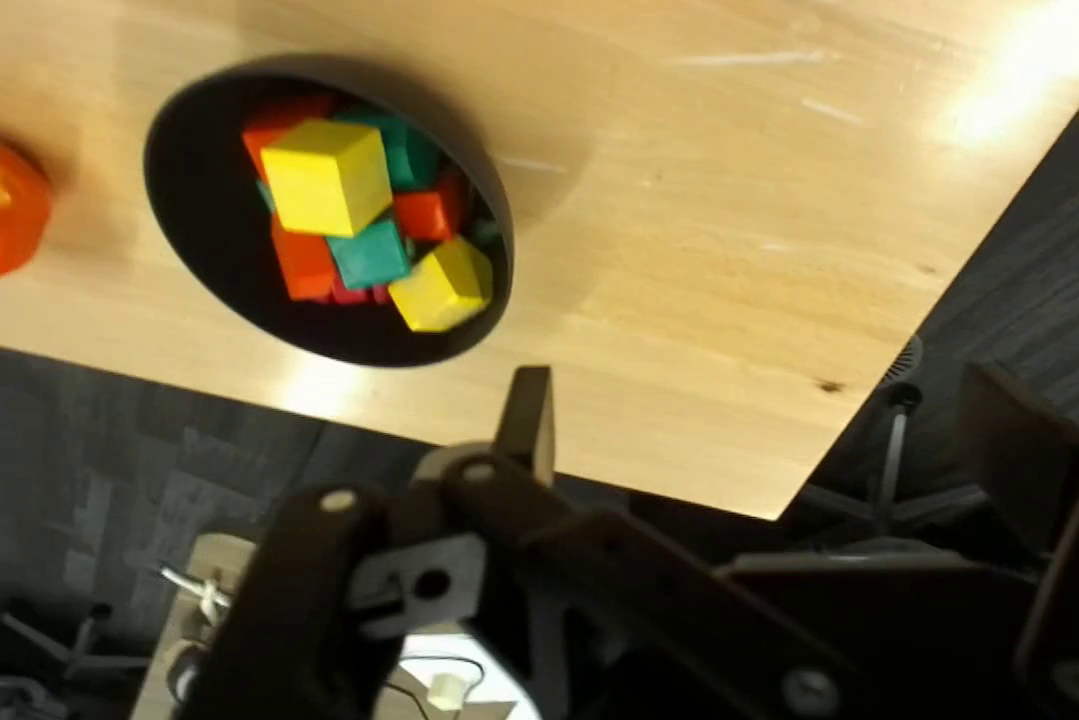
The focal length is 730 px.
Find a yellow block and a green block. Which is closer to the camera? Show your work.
Yellow block: pixel (326, 161), depth ≈ 29.8 cm
Green block: pixel (371, 258), depth ≈ 34.5 cm
Compare the depths: 29.8 < 34.5
Answer: yellow block
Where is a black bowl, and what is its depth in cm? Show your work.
Pixel: (206, 203)
Edge pixels: (295, 345), (367, 65)
Size in pixels = √((367 − 295)² + (345 − 65)²) = 289 px
Physical size ≈ 15.3 cm
Distance = focal length × physical size / size in pixels = 730 × 15.3 / 289 = 38.6 cm
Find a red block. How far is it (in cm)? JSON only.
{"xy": [286, 111], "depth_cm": 33.6}
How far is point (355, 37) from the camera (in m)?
0.345
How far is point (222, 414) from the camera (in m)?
1.571
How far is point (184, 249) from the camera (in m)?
0.353
